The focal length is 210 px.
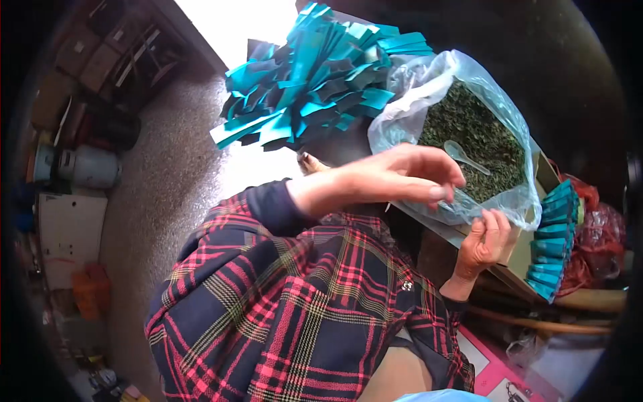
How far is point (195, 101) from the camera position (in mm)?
1085

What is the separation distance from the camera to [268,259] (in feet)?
0.523

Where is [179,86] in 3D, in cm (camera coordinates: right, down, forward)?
(-115.5, -87.8, 111.0)

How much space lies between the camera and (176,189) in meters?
1.069

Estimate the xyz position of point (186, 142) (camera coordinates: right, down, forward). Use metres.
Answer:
(-0.900, -0.359, 1.055)

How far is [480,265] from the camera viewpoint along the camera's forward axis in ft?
0.764

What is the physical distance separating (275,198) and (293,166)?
0.753m

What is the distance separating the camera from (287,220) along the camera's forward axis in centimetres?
26.4

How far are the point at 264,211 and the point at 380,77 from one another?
12.30 inches

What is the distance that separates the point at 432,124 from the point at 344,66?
0.201 metres

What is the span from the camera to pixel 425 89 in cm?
20.8

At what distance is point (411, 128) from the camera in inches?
13.84

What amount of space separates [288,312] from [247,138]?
32.0 centimetres

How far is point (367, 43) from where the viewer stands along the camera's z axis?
326 mm

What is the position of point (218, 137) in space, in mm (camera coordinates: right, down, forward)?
(-196, -110, 322)

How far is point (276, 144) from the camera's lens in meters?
0.319
